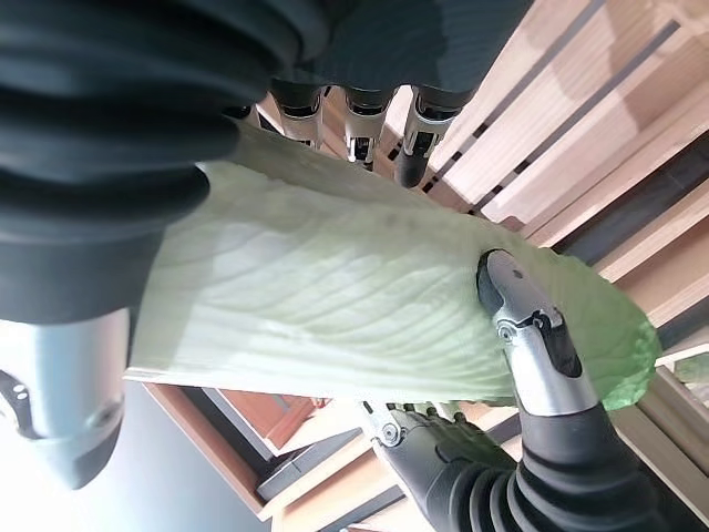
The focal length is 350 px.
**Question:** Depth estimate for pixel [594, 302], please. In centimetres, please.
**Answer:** Approximately 15.2 cm.

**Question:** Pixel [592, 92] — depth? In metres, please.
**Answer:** Approximately 0.428 m.

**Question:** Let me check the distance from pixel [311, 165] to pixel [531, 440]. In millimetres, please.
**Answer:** Approximately 101 mm.

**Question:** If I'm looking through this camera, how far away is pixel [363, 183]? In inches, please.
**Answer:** Approximately 3.8 in.

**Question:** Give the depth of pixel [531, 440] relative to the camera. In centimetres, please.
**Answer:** Approximately 10.4 cm.

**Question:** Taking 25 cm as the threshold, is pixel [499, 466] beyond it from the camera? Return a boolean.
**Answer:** False

